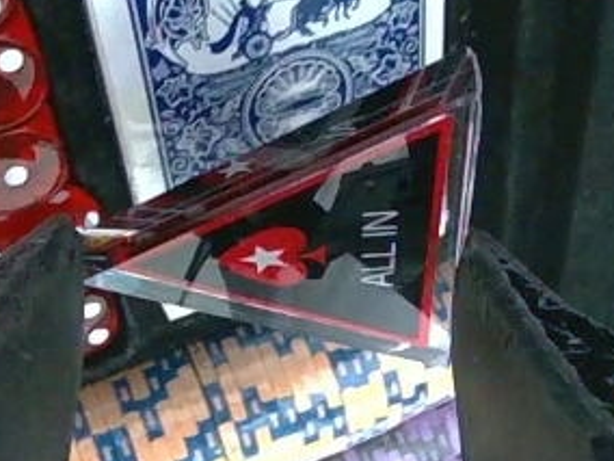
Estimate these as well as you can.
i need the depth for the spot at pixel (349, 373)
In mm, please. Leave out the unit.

204

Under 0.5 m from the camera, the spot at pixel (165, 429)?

Yes.

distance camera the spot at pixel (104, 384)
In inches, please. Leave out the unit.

7.8

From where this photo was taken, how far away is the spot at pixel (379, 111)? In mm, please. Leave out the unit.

145

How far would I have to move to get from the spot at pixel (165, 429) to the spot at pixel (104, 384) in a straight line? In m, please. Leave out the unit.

0.016

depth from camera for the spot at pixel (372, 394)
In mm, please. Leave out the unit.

208

